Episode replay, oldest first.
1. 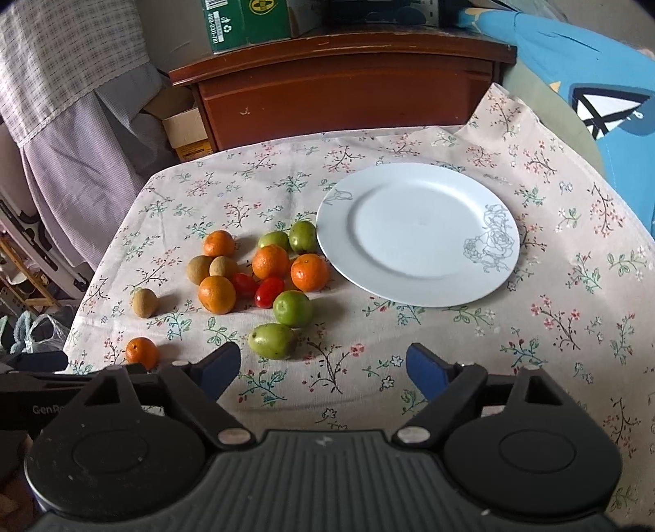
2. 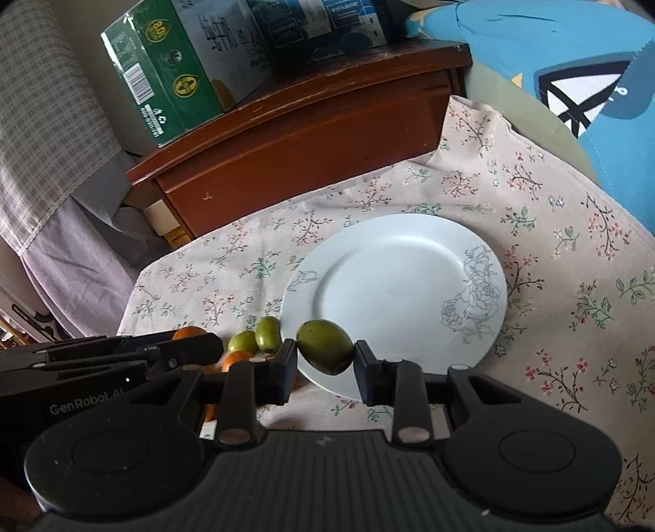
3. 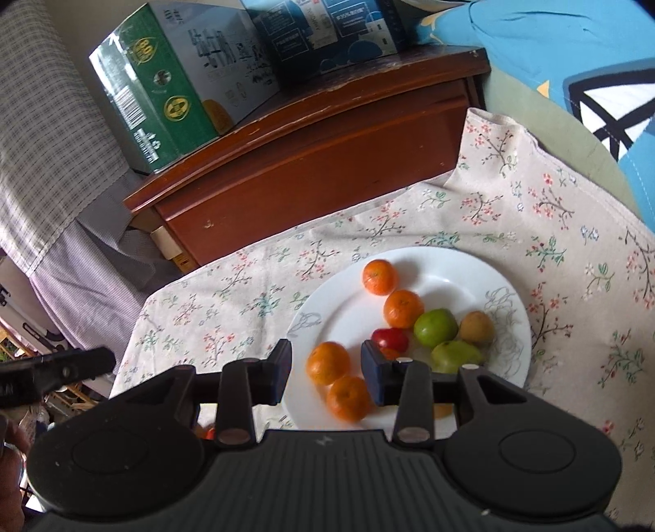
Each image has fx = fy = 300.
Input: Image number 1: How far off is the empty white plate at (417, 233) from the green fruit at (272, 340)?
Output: 17.3 cm
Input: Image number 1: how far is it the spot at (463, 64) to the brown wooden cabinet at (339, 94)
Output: 18.7 cm
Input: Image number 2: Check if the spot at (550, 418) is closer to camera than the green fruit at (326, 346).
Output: Yes
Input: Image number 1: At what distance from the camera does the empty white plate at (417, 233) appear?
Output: 28.6 cm
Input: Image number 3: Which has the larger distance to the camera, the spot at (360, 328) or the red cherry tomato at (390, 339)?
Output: The spot at (360, 328)
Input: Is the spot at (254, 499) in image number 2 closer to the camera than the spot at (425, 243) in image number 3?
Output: Yes
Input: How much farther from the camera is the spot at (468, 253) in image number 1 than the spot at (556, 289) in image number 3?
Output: 6.0 cm
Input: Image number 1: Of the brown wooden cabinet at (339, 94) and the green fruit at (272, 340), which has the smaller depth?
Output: The green fruit
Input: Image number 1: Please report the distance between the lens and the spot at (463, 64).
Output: 31.9 cm
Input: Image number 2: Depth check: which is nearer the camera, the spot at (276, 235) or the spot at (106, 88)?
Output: The spot at (276, 235)
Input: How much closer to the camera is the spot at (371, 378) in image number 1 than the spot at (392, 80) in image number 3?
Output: 5.5 cm
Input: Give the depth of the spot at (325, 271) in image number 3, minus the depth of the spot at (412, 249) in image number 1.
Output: 6.4 cm
